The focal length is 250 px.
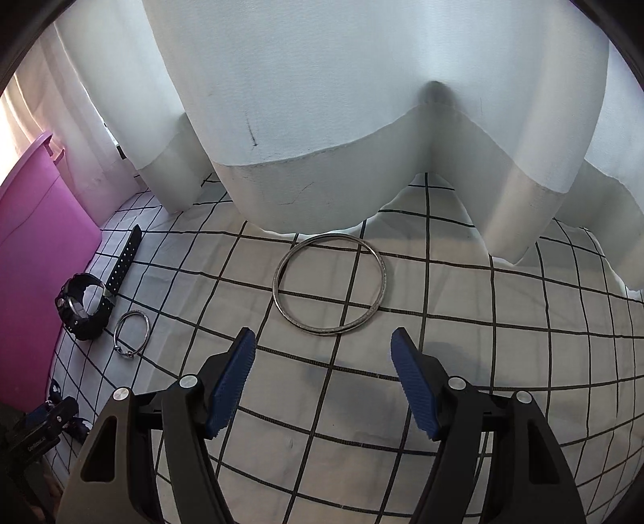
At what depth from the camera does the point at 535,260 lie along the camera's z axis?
5.35 inches

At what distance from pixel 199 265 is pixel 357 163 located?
14.2 centimetres

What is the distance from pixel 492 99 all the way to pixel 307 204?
0.135m

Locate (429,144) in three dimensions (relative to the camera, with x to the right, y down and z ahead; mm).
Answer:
(86, -107, 169)

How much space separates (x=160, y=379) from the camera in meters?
0.136

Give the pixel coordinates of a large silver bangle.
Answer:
[330, 284]

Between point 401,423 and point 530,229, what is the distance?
0.134 metres

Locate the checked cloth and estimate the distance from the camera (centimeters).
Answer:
(463, 323), 12.9 centimeters

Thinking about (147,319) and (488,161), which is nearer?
(488,161)

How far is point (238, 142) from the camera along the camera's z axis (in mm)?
111

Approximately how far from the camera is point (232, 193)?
16.0 centimetres

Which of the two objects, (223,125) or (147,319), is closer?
(223,125)

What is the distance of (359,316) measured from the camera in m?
0.144

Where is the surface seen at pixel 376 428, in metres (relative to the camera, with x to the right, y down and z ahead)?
(0.027, 0.080, 0.109)

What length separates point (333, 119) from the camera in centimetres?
10.6

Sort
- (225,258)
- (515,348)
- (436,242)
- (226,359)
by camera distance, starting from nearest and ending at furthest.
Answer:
(226,359)
(515,348)
(436,242)
(225,258)

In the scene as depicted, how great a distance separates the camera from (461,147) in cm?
14.3

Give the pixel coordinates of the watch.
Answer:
(85,304)

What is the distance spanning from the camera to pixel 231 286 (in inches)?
6.62

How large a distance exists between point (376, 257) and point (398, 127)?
0.089 m
